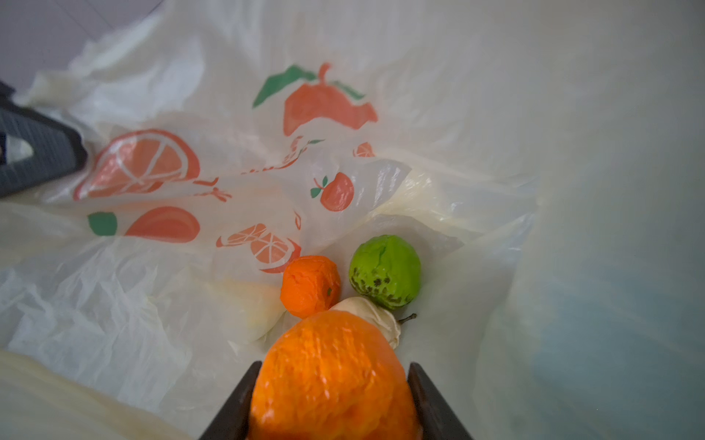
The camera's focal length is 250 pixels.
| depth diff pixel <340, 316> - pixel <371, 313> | -13.8cm |
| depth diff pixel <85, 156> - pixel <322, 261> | -19.5cm |
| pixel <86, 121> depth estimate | 7.7cm |
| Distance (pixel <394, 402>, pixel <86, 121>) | 13.0cm |
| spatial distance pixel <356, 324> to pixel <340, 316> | 0.7cm |
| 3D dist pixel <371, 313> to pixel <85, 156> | 21.2cm |
